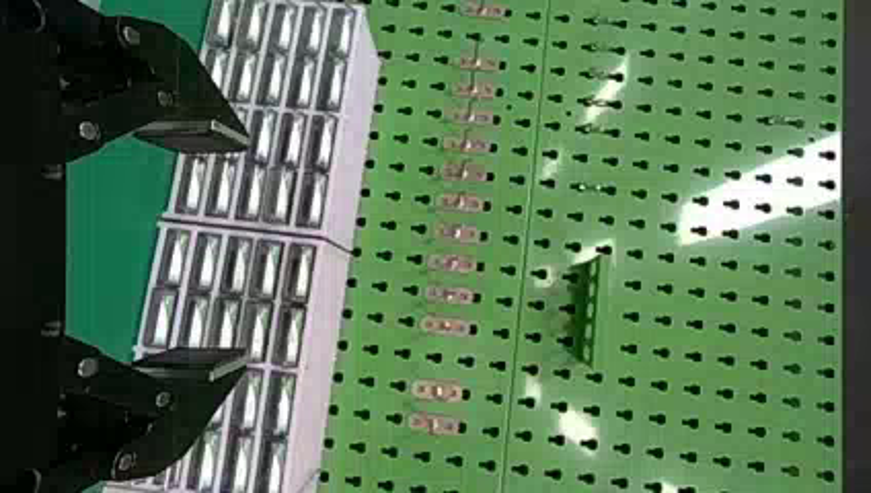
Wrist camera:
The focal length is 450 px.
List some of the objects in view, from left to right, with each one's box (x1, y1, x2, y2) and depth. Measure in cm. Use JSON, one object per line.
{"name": "green perforated pegboard", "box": [320, 0, 842, 493], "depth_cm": 70.9}
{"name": "silver metal part", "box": [409, 413, 460, 435], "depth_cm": 67.7}
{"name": "silver metal part", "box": [411, 380, 464, 403], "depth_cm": 68.6}
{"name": "silver metal part", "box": [421, 316, 472, 337], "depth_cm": 69.9}
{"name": "silver metal part", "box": [425, 286, 475, 304], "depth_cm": 70.5}
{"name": "silver metal part", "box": [427, 255, 477, 273], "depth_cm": 71.2}
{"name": "silver metal part", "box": [438, 224, 483, 242], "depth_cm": 71.9}
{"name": "silver metal part", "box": [438, 193, 487, 214], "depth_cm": 72.5}
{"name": "silver metal part", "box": [442, 162, 487, 183], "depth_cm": 73.3}
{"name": "silver metal part", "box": [444, 138, 491, 154], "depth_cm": 74.0}
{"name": "silver metal part", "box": [454, 82, 497, 99], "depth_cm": 75.3}
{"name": "silver metal part", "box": [456, 58, 499, 72], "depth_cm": 75.8}

